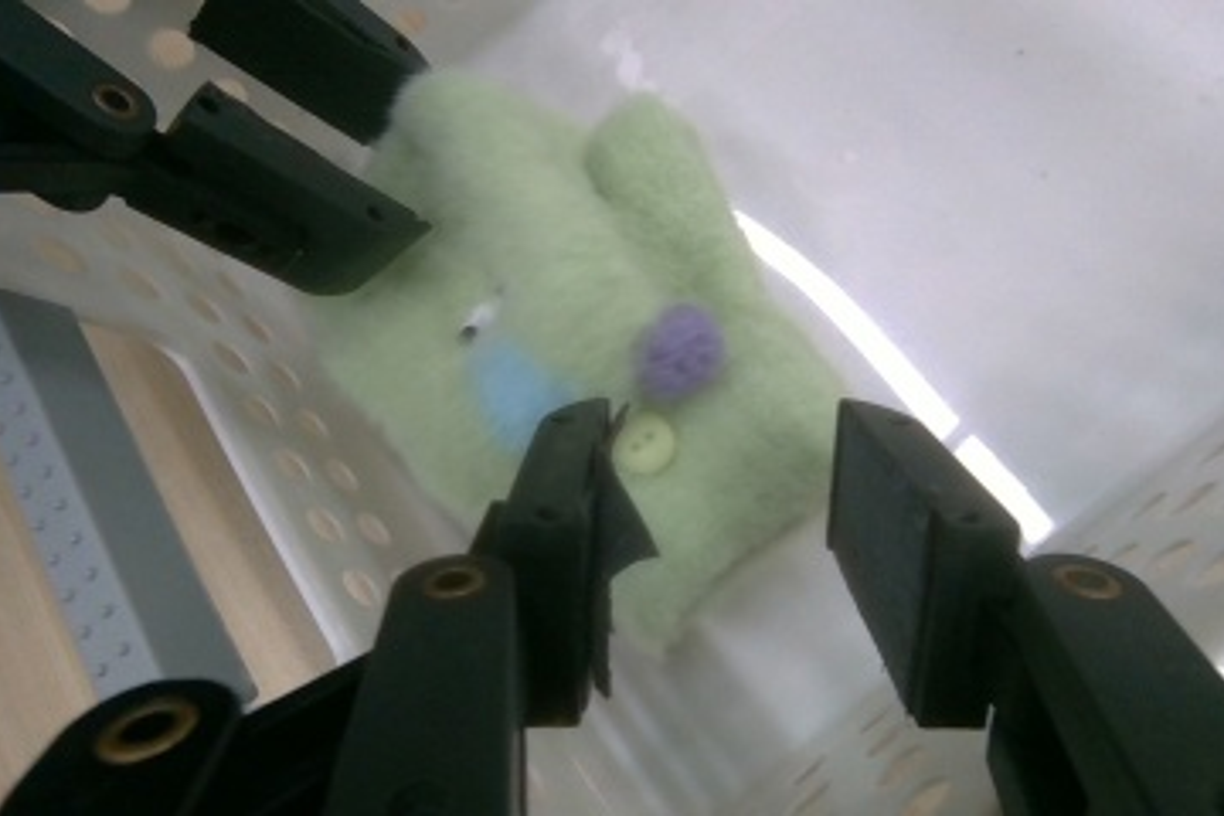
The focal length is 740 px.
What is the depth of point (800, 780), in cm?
14.6
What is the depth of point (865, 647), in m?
0.153
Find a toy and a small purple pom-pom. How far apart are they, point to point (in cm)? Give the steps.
Toy: pixel (572, 294), depth ≈ 12.4 cm
Small purple pom-pom: pixel (685, 348), depth ≈ 12.5 cm
Gap across the image ≈ 2.1 cm
Depth gap = 12.5 - 12.4 = 0.1 cm
Distance = sqrt(gap across the image^2 + depth gap^2) = sqrt(2.1^2 + 0.1^2) = 2.1 cm
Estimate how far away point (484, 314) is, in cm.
12.5
